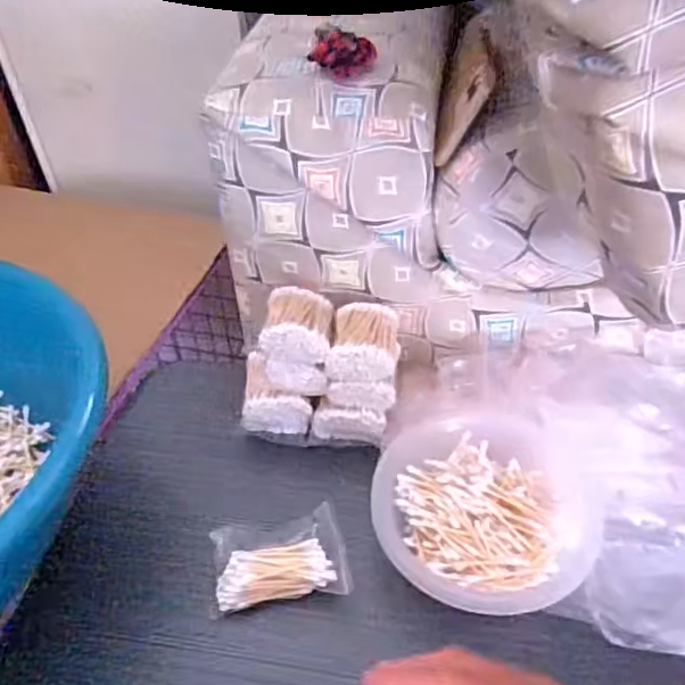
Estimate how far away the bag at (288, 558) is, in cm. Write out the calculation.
Endpoints: (215, 568), (345, 547)
True size ~ 10.4 cm
Apparent size = sqrt((345 - 215)**2 + (568 - 547)**2) = 132 px
Focal length ~ 660 px
Distance = focal length * true size / apparent size = 660 * 10.4 / 132 = 52.0 cm
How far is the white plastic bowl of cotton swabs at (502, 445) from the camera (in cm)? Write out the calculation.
Endpoints: (370, 515), (603, 515)
True size ~ 18.6 cm
Apparent size = 603 - 370 = 233 px
Distance = focal length * true size / apparent size = 660 * 18.6 / 233 = 52.7 cm
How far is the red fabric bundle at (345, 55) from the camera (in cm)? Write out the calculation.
Endpoints: (313, 43), (373, 66)
True size ~ 5.0 cm
Apparent size = sqrt((373 - 313)**2 + (66 - 43)**2) = 64 px
Distance = focal length * true size / apparent size = 660 * 5.0 / 64 = 51.6 cm
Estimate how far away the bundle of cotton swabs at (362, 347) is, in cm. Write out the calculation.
Endpoints: (362, 302), (362, 382)
True size ~ 7.1 cm
Apparent size = 382 - 302 = 80 px
Distance = focal length * true size / apparent size = 660 * 7.1 / 80 = 58.6 cm
